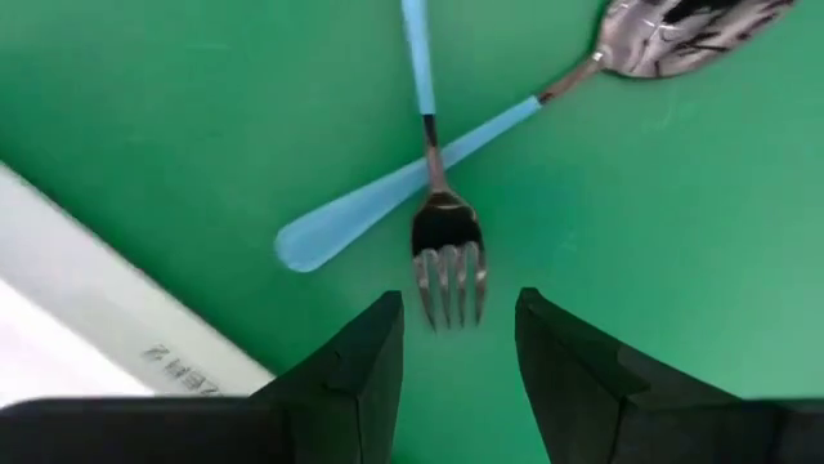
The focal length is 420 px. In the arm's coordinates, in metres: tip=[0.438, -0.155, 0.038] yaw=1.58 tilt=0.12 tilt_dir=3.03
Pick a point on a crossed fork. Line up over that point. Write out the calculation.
Crossed fork: pixel (444, 251)
Spot straight below the gripper: (444, 270)
Error right in the image ≈ 0.000 m
Error up in the image ≈ 0.007 m
Image right, in the arm's axes = (cos(yaw), sin(yaw)) = (cos(1.58), sin(1.58)) = (-0.009, 1.000)
Image up, in the arm's axes = (-sin(yaw), cos(yaw)) = (-1.000, -0.009)
Move = error right × image right + error up × image up = 0.000 × (-0.009, 1.000) + 0.007 × (-1.000, -0.009) = (-0.007, 0.000) m
Goal = tip + move = (0.438, -0.155) + (-0.007, 0.000) = (0.431, -0.155) m
Length of the move = √((-0.007)² + 0.000²) = 0.007 m
Lined up to begin with (within 0.02 m)? 0.007 < 0.02, so yes
